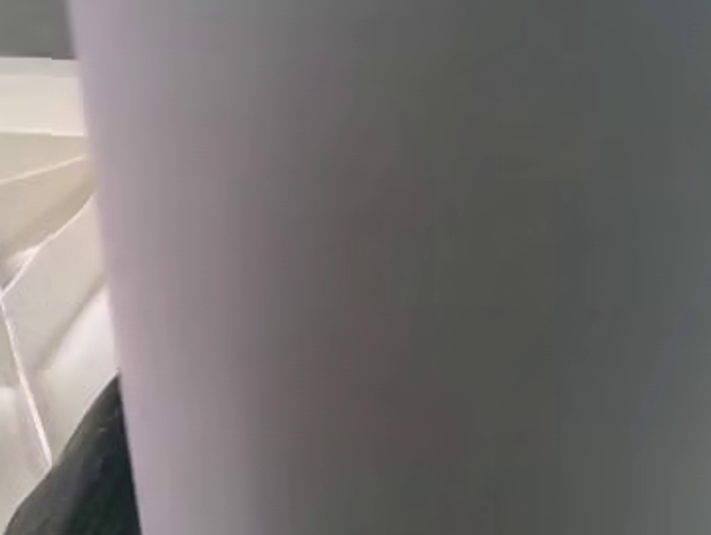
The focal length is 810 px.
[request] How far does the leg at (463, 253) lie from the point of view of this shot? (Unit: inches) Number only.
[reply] 1.9
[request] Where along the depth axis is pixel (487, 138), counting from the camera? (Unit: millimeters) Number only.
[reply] 47
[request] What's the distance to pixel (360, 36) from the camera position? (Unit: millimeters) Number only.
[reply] 45
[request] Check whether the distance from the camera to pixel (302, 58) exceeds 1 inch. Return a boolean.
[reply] True
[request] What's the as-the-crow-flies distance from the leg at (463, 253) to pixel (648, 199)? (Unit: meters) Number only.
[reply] 0.011
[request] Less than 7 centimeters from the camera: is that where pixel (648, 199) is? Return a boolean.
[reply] True
